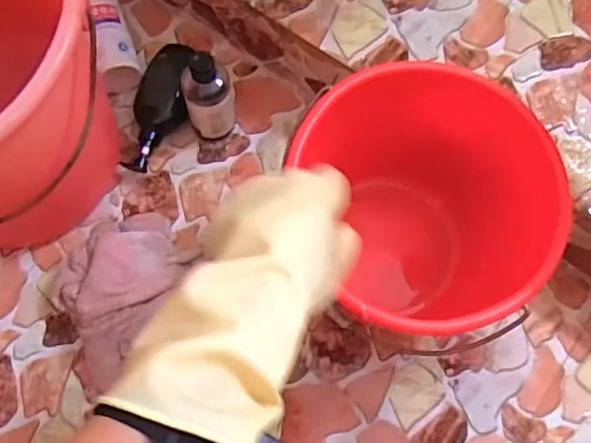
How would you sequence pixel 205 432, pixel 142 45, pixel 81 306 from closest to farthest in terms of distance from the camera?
pixel 205 432, pixel 81 306, pixel 142 45

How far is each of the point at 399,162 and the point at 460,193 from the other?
84mm

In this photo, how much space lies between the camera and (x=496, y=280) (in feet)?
2.49

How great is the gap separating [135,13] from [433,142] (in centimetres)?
48.7

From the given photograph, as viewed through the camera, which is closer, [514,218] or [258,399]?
[258,399]

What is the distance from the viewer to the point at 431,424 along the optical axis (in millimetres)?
694

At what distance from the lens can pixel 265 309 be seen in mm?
341

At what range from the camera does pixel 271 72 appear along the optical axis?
2.723ft

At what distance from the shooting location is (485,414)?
0.70 m

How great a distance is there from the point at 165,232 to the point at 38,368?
221mm

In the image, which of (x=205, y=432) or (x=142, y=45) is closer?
(x=205, y=432)

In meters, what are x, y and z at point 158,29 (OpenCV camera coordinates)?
(-0.203, -0.286, 0.866)

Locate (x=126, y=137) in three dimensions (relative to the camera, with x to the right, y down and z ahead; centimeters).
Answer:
(-23.4, -11.6, 80.1)

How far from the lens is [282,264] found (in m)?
0.36

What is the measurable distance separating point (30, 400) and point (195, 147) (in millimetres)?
375

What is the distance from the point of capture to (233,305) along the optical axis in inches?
13.30

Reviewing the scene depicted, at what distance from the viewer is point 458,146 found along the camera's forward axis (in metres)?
0.68

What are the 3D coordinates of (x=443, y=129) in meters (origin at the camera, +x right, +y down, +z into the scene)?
(0.167, -0.104, 0.667)

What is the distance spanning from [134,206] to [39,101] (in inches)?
11.63

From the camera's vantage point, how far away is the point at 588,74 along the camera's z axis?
698 mm

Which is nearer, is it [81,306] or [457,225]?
[81,306]

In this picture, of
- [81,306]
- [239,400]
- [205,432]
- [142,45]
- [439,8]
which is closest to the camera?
[205,432]

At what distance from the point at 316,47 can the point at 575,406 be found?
1.741 feet
